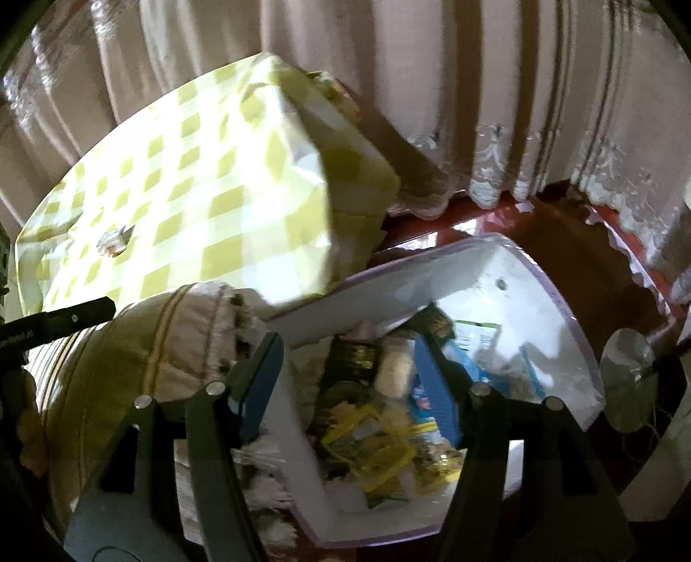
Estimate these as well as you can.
Operator: Camera-to-surface at (242, 271) range? Use inches.
Robot: About 10.4 inches from the camera.
Operator: Between the white box seen at (540, 303) and the yellow-and-white checked cloth seen at (194, 195), how far is it? Use inches.
Robot: Just about 20.5 inches.
Operator: Please compare the yellow-and-white checked cloth seen at (194, 195) and the surface at (537, 383) and say which is nearer to the camera.
Robot: Going with the surface at (537, 383).
Operator: is the pale roll seen at (395, 368) nearer to camera compared to the surface at (353, 244)
Return a boolean.
Robot: true
